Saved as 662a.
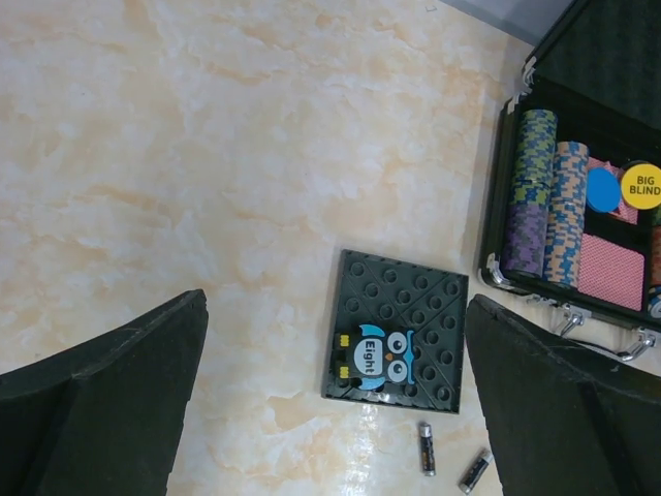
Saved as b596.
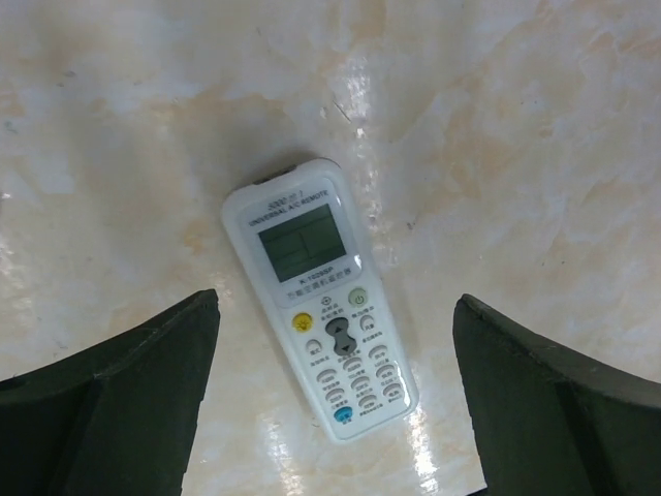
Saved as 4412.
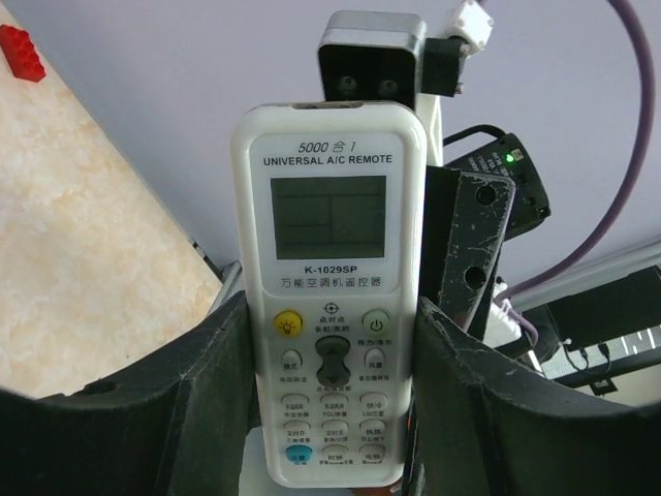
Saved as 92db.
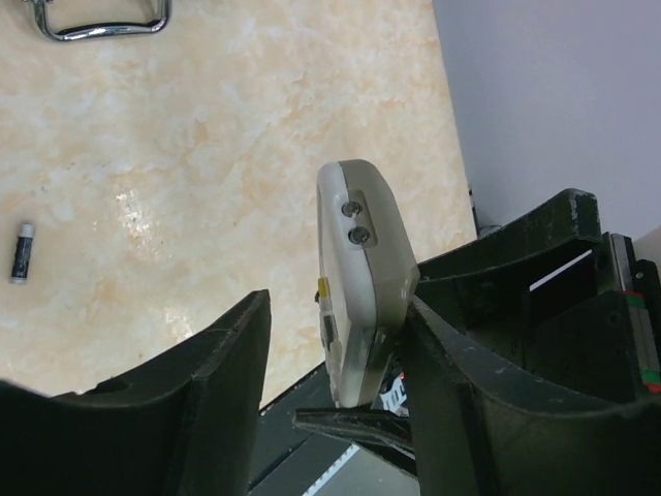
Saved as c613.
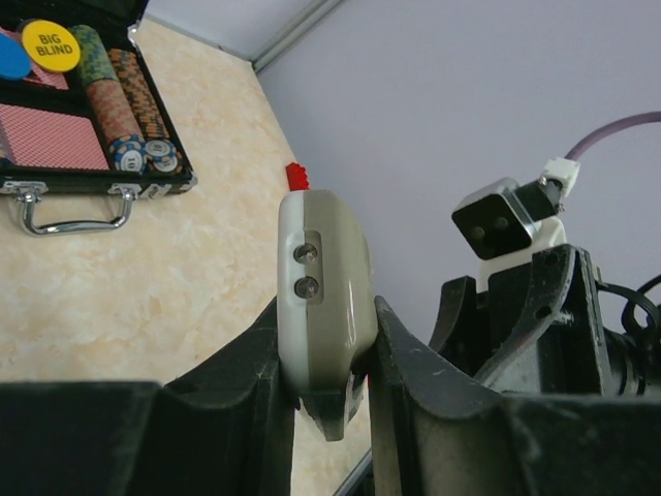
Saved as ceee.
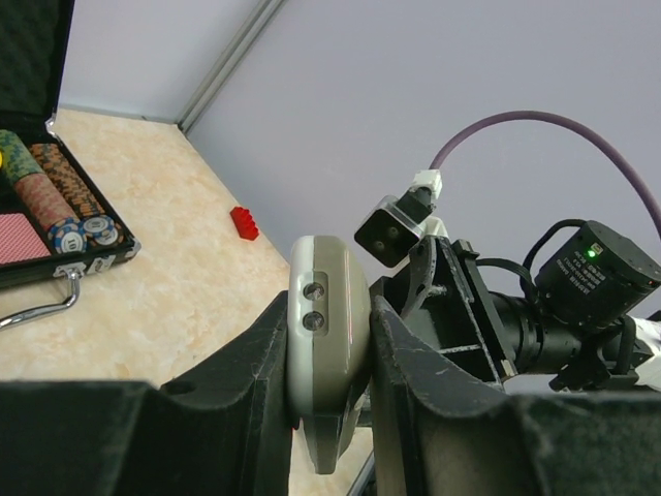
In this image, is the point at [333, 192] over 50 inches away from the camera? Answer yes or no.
no
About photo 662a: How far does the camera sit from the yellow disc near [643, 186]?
roughly 19.4 inches
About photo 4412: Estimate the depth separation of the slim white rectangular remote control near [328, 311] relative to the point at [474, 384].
roughly 1.8 inches
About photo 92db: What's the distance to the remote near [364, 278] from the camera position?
roughly 4.4 inches
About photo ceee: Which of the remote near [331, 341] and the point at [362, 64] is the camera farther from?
the point at [362, 64]
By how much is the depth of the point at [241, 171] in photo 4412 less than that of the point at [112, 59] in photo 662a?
10.7 inches
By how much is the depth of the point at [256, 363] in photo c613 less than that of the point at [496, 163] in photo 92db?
25.8 inches
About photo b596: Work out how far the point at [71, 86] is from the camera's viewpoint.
roughly 6.2 inches
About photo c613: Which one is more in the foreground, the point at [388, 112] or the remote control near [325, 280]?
the remote control near [325, 280]
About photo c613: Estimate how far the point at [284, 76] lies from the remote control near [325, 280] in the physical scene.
roughly 35.7 inches
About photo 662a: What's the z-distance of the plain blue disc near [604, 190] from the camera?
roughly 19.1 inches
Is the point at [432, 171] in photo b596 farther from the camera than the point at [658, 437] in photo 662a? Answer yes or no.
yes
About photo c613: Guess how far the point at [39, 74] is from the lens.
roughly 17.2 inches
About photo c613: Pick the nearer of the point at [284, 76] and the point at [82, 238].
the point at [82, 238]
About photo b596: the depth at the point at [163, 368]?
roughly 4.1 inches
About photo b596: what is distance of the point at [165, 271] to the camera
roughly 7.3 inches
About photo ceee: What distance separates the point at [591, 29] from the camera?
roughly 26.1 inches
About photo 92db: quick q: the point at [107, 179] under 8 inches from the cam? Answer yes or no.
no
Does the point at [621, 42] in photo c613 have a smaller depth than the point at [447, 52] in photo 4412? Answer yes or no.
no
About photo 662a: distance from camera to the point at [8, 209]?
roughly 13.3 inches
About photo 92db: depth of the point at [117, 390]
roughly 2.8 inches
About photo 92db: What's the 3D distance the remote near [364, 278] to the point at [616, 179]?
roughly 26.0 inches
